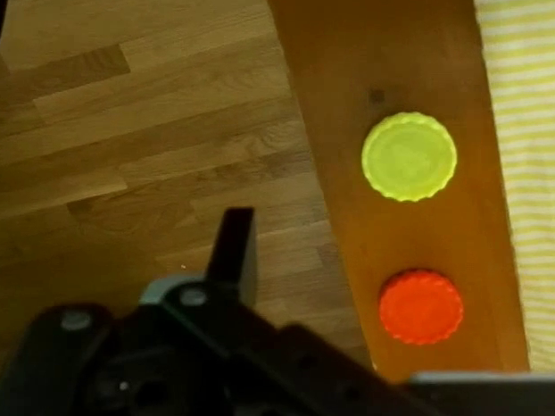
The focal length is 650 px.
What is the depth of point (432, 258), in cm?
24.9
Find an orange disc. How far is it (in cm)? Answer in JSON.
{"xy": [422, 305], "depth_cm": 25.1}
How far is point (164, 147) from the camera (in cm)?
125.6
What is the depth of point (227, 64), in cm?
116.5
